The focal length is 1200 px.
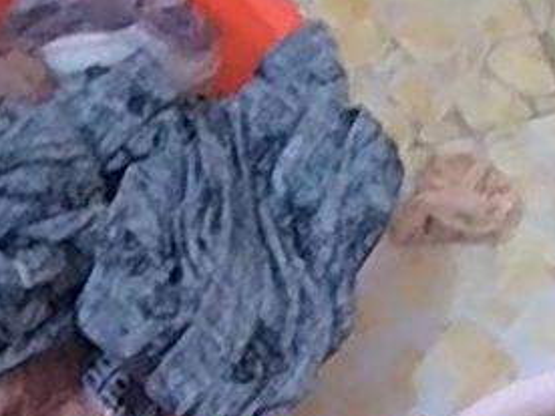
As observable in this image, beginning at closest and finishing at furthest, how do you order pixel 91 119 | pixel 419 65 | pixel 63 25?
pixel 91 119, pixel 63 25, pixel 419 65

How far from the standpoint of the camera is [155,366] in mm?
622

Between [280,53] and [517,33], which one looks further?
[517,33]

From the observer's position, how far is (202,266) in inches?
24.93

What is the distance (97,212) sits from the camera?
0.648 meters

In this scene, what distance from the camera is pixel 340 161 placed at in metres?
0.682

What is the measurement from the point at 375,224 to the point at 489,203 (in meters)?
0.159

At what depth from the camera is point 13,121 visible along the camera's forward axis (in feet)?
2.170

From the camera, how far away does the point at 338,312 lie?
2.162 feet

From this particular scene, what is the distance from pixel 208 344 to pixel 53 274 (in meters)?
0.092

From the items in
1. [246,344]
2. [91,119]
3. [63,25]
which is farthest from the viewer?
[63,25]

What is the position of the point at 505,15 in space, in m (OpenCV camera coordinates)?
(0.174, -0.147, 0.908)

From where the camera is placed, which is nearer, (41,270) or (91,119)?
(41,270)

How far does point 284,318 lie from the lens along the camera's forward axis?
2.109 feet

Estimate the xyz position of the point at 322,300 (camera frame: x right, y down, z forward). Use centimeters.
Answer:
(2.5, 5.1, 66.4)

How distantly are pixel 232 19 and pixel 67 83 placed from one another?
129mm

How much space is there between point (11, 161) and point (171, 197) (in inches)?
3.61

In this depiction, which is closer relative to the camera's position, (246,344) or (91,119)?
(246,344)

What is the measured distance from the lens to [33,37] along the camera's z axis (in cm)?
77.1

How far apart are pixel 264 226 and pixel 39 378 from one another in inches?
5.85

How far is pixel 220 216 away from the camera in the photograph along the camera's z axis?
0.654 m

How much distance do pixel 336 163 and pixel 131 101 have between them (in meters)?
0.129

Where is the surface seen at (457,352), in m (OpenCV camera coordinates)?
(0.121, 0.097, 0.808)
